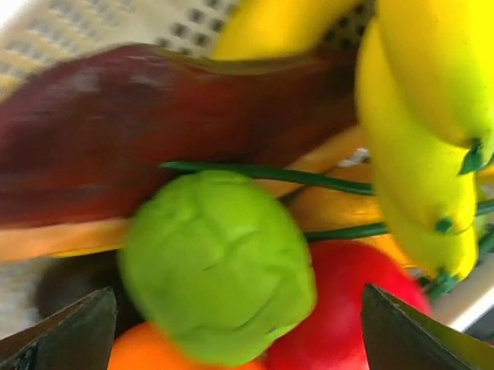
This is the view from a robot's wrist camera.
(1) How far should you strafe to line up with the basket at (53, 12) (mm)? No need to be exact. Just the number. Positive means left.
Solution: 71
(2) Report the depth value at the basket. Give it in mm. No need to be exact. Just the number.
Solution: 175
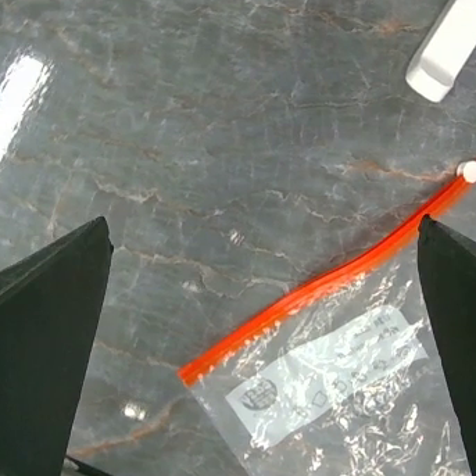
(3) How far should you strafe to line up with the thin orange-red zipper strip (mm)? No need to be exact. Just the number. Use signs: + is left.
Solution: -45
(4) Report the depth value at the thin orange-red zipper strip. Give it in mm. No need to be exact. Just the number.
Solution: 371
